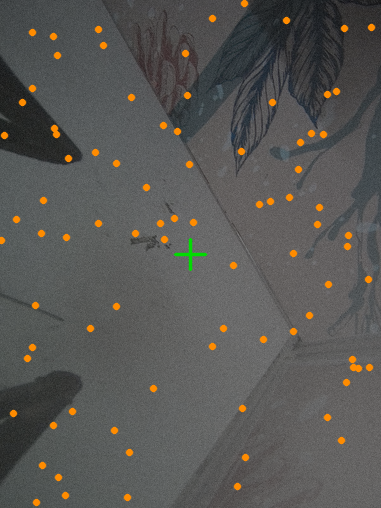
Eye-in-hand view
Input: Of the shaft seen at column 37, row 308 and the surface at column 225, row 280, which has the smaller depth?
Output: shaft seen at column 37, row 308
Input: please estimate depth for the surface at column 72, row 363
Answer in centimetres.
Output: 21.2
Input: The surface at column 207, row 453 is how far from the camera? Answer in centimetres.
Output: 24.7
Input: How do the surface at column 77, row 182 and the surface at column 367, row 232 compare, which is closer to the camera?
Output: surface at column 77, row 182
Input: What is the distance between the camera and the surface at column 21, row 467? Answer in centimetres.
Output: 16.2
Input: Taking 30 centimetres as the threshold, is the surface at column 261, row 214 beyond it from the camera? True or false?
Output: true
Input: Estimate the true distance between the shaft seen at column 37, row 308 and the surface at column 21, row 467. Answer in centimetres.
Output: 12.9
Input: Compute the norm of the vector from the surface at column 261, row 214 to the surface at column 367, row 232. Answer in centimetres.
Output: 18.8
